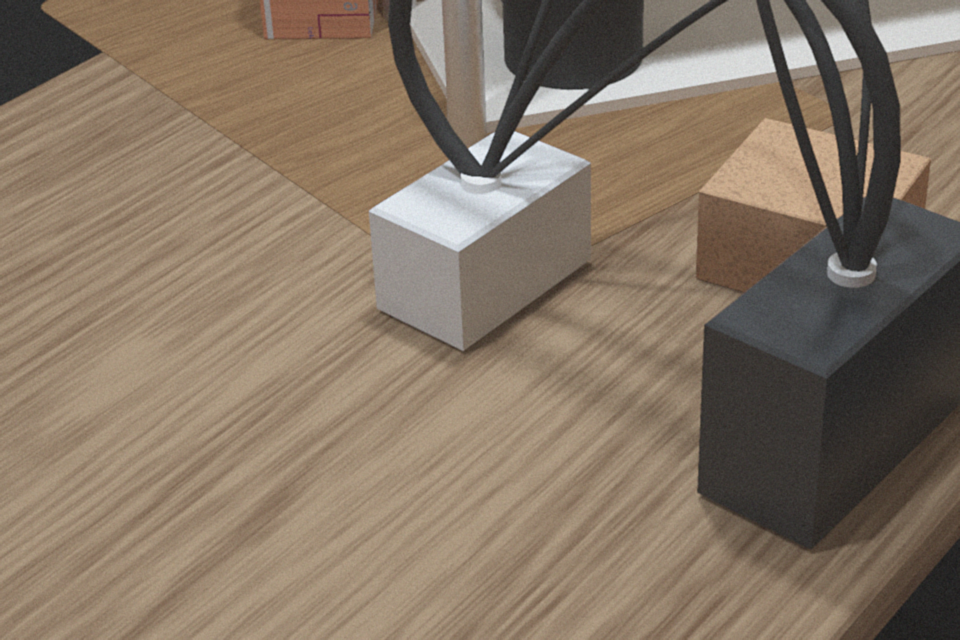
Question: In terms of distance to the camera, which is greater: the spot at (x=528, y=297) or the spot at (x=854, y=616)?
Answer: the spot at (x=528, y=297)

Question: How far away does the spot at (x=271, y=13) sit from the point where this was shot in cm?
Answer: 111.7 cm

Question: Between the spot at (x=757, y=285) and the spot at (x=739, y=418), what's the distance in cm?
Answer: 5.3 cm

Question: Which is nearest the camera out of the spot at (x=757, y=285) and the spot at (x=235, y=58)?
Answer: the spot at (x=757, y=285)

